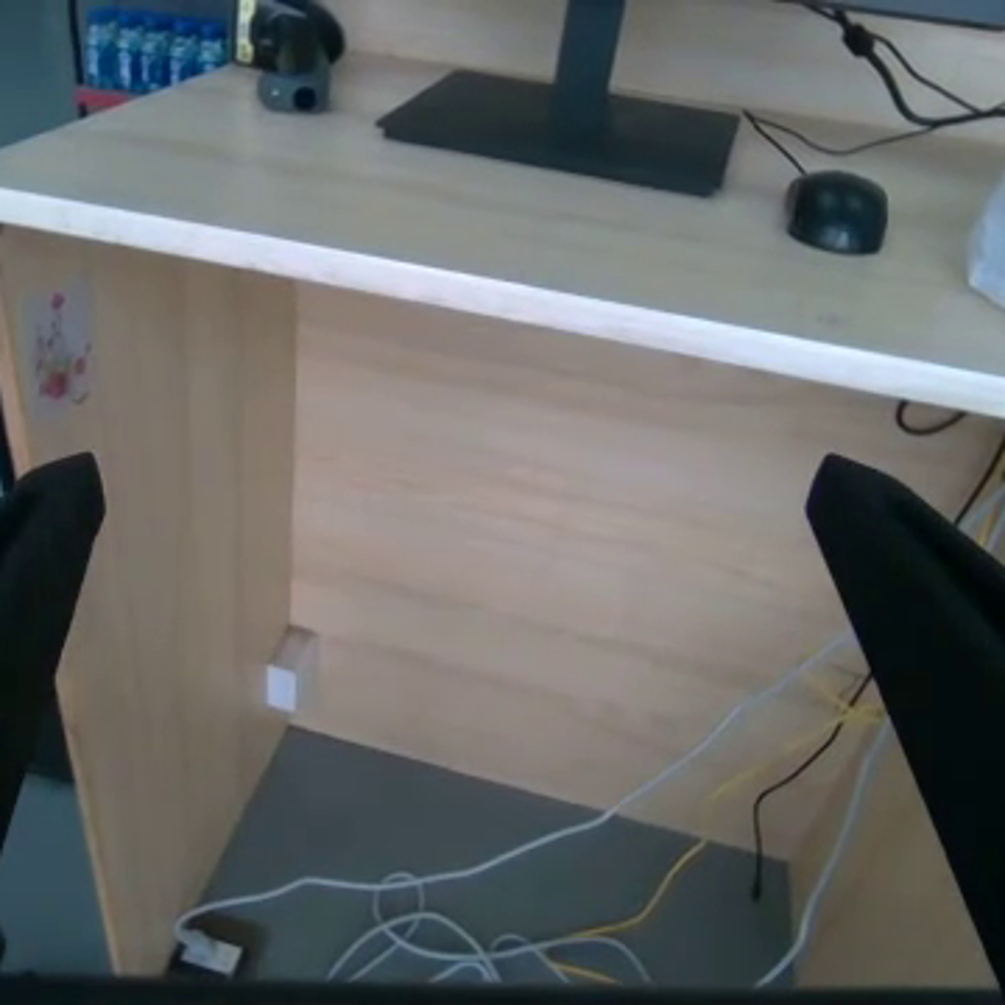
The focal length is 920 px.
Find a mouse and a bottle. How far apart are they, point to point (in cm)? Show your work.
Mouse: at (838, 213), depth ≈ 50.7 cm
Bottle: at (127, 73), depth ≈ 165.7 cm
Difference in the image plane ≈ 96.5 cm
Depth difference = 165.7 − 50.7 = 115.0 cm
Total distance = √(difference in the image plane² + depth difference²) = √(96.5² + 115.0²) = 150.1 cm
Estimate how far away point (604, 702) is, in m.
1.192
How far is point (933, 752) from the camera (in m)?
0.102
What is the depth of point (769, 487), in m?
0.958
